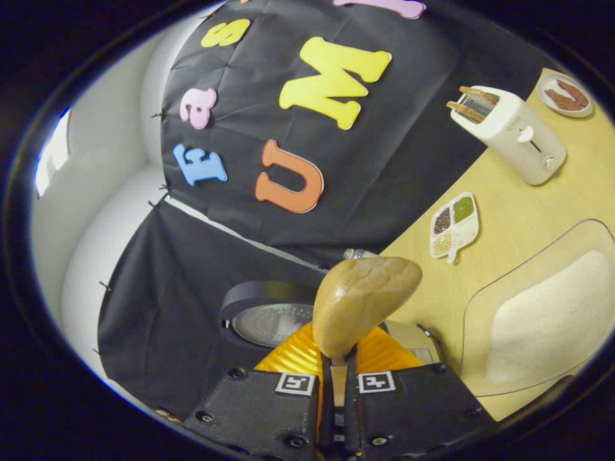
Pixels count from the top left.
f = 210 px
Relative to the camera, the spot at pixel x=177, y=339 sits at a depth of 35.4 inches.
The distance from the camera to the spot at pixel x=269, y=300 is 8.9 inches.
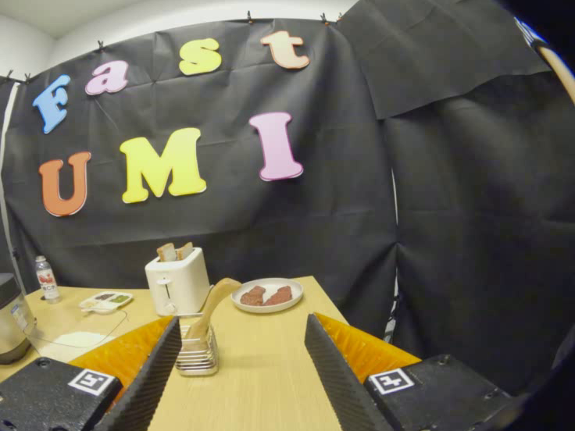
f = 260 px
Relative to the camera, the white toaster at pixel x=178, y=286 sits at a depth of 22.0 inches.
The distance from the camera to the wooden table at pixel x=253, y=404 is 10.3 inches.
